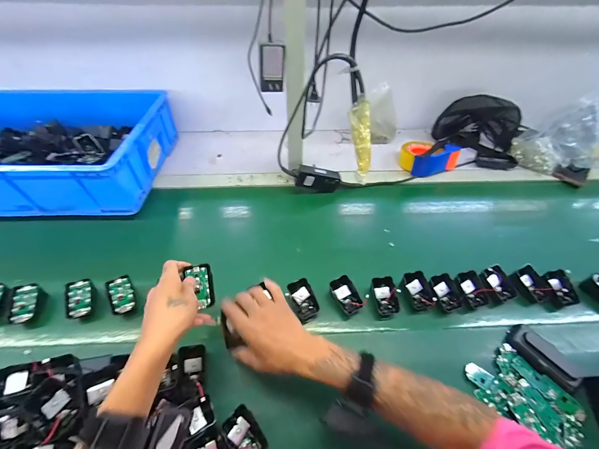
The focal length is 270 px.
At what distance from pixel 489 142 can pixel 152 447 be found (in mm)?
1101

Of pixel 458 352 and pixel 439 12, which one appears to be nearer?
pixel 458 352

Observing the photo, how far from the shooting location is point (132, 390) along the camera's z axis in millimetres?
267

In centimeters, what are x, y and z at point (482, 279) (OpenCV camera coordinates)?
(36.4, 10.9, 53.2)

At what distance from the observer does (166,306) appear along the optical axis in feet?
1.075

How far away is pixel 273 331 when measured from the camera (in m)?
0.376

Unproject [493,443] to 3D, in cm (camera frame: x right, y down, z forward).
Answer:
(19.8, 22.5, 27.5)

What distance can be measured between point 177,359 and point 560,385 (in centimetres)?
61.3

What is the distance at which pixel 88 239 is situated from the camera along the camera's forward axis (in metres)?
0.801

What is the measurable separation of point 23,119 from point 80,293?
2.456ft

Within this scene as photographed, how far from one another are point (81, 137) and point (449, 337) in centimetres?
104.9

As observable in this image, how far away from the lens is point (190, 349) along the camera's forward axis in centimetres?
42.4

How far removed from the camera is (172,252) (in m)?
0.957

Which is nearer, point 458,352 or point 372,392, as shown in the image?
point 372,392

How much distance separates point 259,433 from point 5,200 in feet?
2.405

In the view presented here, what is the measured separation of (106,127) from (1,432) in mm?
768

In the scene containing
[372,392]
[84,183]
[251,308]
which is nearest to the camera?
[372,392]

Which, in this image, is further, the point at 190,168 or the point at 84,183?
the point at 190,168

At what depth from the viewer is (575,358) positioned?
45.8cm

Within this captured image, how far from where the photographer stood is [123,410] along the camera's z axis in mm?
255

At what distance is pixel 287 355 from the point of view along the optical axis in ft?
1.163

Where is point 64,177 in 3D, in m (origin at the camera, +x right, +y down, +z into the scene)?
(-0.497, -0.099, 0.567)

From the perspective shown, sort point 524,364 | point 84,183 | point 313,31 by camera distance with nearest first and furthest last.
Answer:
point 524,364, point 84,183, point 313,31
